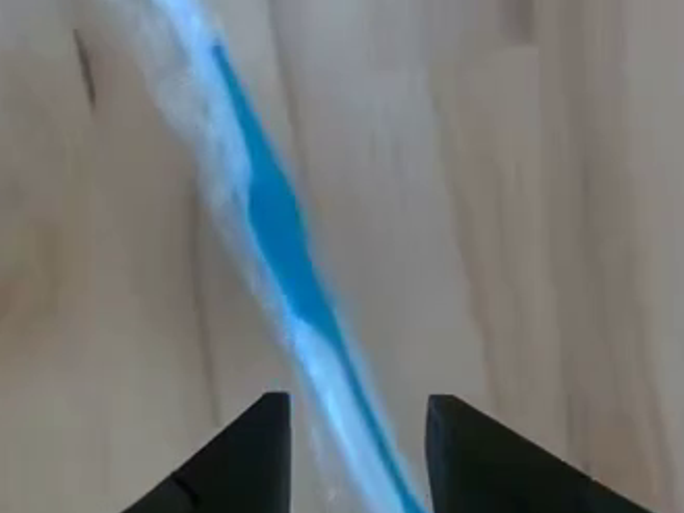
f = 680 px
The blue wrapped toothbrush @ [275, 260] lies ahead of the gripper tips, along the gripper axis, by 4 centimeters.
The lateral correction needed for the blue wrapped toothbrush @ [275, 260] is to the left.
